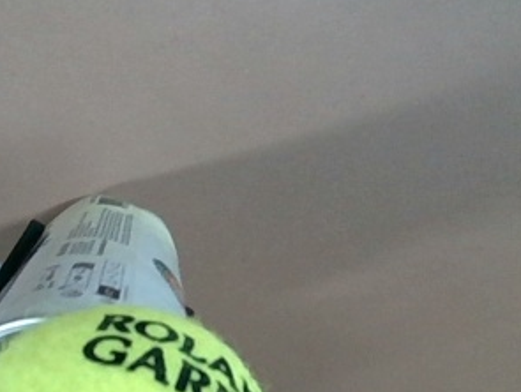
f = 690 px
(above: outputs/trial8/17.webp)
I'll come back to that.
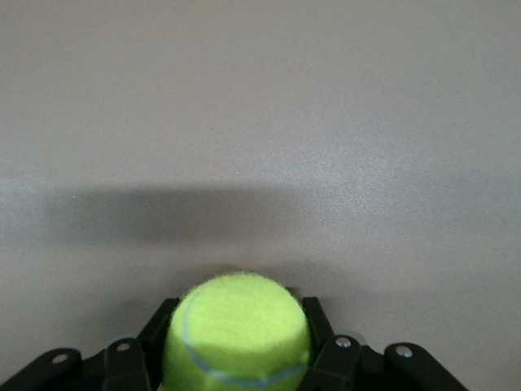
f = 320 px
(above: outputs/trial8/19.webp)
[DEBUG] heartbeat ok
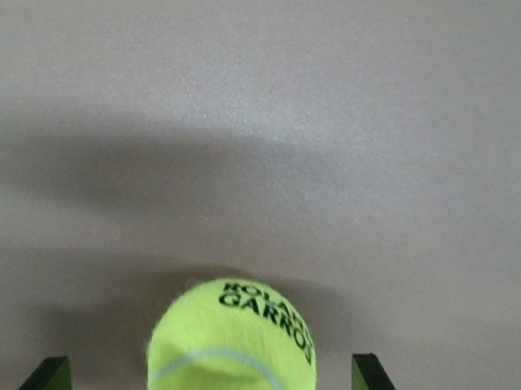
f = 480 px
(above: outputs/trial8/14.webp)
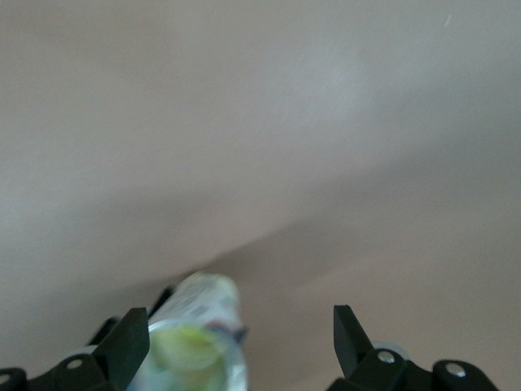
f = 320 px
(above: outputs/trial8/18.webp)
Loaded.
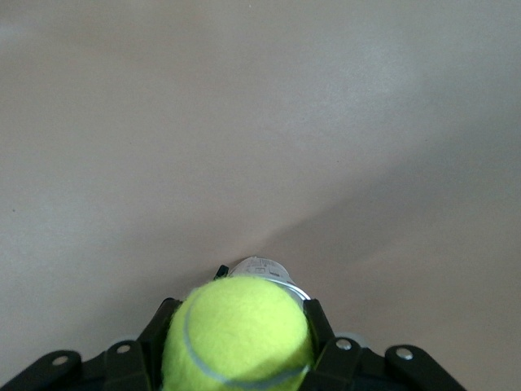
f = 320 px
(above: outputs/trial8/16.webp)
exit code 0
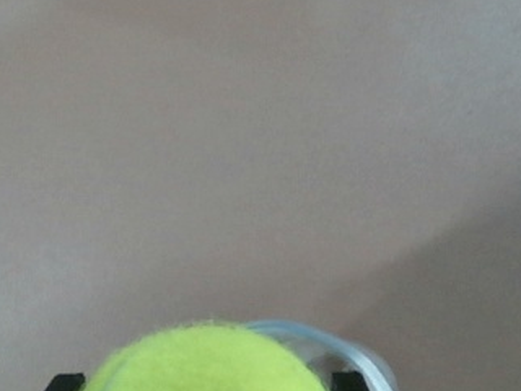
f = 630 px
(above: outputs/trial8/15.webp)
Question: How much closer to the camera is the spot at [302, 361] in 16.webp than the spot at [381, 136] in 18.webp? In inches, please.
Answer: 10.5

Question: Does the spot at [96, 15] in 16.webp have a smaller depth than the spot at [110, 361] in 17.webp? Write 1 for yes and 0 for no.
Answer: 0

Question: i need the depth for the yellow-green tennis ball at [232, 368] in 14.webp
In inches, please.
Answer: 6.5

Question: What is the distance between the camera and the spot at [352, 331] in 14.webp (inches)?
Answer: 8.9

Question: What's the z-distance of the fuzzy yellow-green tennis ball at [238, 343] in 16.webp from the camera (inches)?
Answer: 4.3

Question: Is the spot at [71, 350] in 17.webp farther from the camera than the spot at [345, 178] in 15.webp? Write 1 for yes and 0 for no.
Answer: 0

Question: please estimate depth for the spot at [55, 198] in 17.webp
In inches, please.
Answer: 13.7

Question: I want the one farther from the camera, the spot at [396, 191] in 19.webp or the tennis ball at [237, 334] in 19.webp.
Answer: spot at [396, 191] in 19.webp

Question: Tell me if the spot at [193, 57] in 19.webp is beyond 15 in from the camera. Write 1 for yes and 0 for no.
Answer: 0

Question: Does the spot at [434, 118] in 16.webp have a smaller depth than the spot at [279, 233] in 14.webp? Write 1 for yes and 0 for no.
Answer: 0

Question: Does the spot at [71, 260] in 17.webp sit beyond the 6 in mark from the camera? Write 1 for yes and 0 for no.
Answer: 1

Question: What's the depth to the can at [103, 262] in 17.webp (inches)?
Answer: 8.9

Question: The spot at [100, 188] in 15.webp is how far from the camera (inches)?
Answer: 17.3

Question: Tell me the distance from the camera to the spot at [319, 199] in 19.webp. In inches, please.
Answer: 6.7

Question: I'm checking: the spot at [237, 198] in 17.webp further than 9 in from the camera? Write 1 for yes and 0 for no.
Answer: 1

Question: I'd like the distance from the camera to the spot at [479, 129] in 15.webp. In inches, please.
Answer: 15.8

